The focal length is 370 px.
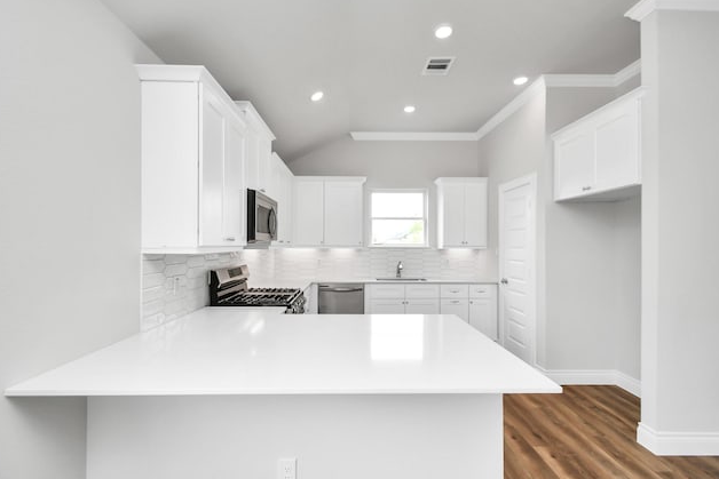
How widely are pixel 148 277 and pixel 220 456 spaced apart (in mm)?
1036

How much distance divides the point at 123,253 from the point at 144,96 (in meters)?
0.81

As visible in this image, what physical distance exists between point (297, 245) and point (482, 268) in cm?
268

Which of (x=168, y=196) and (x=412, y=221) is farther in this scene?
(x=412, y=221)

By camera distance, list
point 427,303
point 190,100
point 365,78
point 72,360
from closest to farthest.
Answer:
point 72,360, point 190,100, point 365,78, point 427,303

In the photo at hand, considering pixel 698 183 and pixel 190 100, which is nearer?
pixel 190 100

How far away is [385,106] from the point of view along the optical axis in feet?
14.6

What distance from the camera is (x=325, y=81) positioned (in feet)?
11.1

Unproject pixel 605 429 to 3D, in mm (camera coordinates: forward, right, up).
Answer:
(2776, 1829, -1415)

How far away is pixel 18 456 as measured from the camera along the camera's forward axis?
1214 millimetres

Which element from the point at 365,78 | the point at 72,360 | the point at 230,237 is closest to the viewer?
the point at 72,360

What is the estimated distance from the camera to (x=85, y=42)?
5.02 ft

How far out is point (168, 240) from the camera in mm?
1911

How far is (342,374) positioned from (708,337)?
8.41ft

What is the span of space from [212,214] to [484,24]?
2381 mm

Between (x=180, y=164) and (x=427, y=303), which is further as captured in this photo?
(x=427, y=303)

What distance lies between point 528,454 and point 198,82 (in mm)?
2962

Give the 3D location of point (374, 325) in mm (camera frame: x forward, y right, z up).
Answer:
(2127, 88, -491)

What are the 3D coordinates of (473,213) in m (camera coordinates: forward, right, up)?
(5.22, 1.60, 0.37)

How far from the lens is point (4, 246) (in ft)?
3.83

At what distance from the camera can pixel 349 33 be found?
109 inches

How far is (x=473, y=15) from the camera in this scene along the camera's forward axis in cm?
264

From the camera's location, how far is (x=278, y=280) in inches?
213
